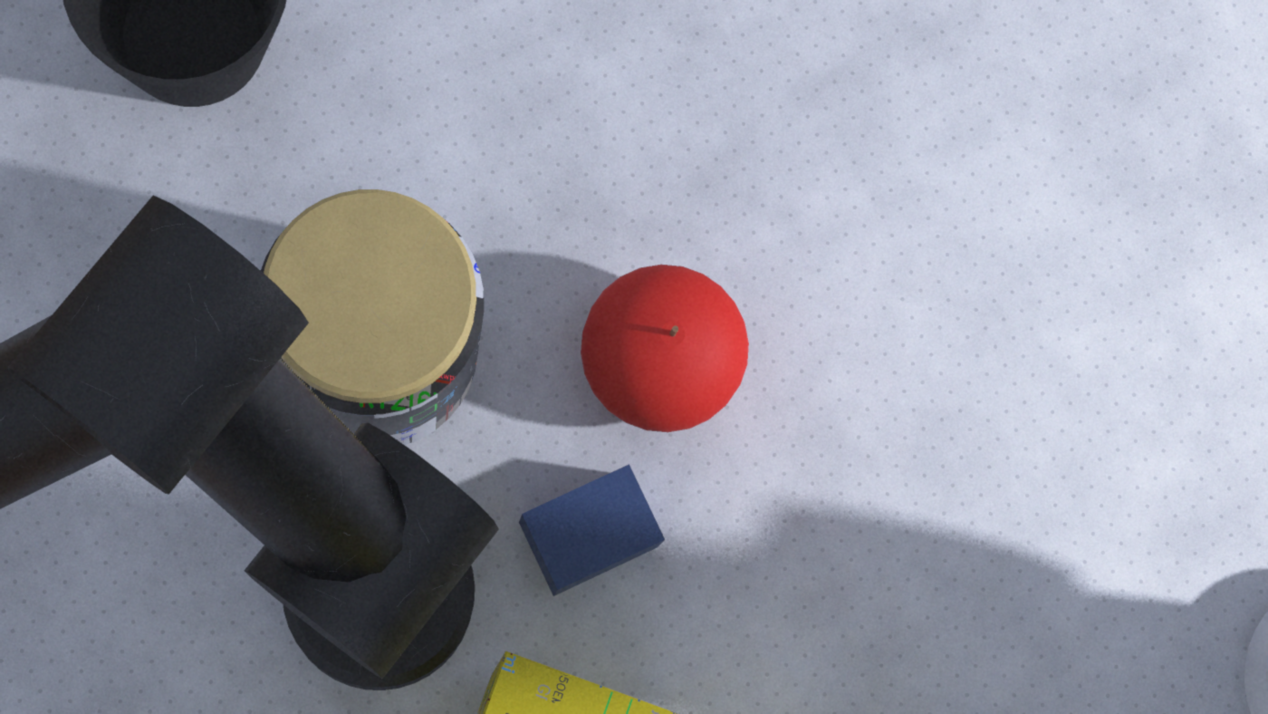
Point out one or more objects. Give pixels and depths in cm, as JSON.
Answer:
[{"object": "block", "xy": [590, 530], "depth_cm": 99.7}]

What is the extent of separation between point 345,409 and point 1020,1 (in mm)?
369

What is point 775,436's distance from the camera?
3.422ft

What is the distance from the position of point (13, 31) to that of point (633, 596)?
0.357 m

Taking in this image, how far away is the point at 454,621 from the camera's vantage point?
3.222ft

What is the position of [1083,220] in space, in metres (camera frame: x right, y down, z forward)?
(0.197, -0.060, 1.072)

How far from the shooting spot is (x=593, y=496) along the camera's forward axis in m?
1.000

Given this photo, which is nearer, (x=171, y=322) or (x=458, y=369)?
(x=171, y=322)

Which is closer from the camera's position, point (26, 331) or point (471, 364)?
point (26, 331)

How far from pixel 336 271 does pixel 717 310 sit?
0.163 m

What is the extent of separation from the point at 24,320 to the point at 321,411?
0.312m

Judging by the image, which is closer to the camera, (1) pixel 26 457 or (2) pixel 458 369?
(1) pixel 26 457

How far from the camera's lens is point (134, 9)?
1048mm

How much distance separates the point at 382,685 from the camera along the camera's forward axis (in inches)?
38.52

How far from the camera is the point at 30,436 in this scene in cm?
71.4

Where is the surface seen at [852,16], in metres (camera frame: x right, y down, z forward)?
(0.096, -0.150, 1.080)

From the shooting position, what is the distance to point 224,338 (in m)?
0.686

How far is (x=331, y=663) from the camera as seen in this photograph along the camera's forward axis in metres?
0.975
